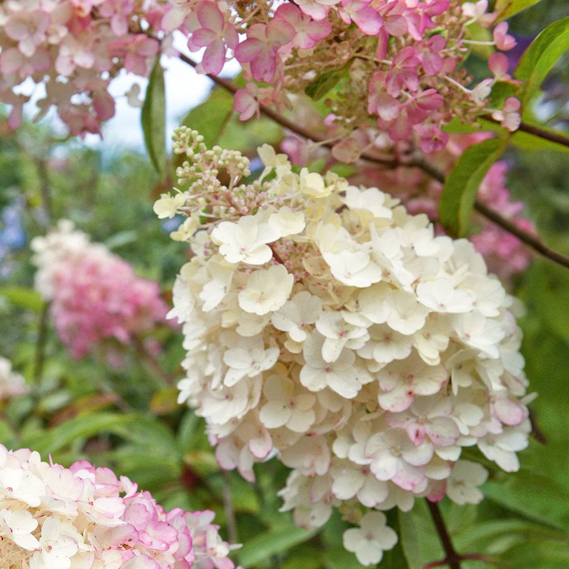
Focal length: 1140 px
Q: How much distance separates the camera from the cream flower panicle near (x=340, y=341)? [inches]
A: Around 16.6 in
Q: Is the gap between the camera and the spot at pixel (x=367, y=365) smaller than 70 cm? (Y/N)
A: Y
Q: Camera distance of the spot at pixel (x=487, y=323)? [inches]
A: Around 17.3 in
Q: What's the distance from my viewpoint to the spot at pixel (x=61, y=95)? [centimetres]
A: Around 56.3 cm
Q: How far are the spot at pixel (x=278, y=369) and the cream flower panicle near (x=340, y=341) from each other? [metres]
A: Around 0.034 m
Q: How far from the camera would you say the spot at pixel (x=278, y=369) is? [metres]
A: Around 0.448 m
